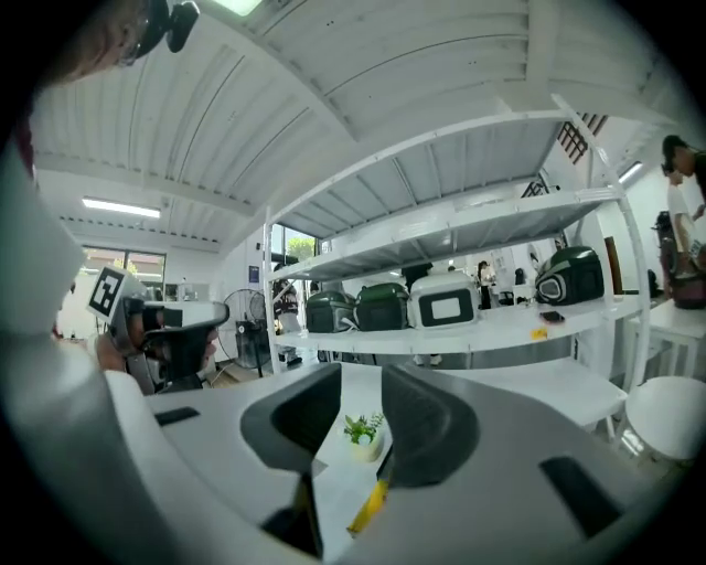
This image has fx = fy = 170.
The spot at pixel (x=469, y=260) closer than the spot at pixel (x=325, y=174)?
no
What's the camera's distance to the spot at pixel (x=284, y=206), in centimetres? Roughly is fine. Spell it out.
two hundred three centimetres
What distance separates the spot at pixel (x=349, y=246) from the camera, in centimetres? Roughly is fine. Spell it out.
seventy-four centimetres
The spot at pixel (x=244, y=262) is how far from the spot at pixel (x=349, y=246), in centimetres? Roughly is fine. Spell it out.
four hundred thirty-one centimetres
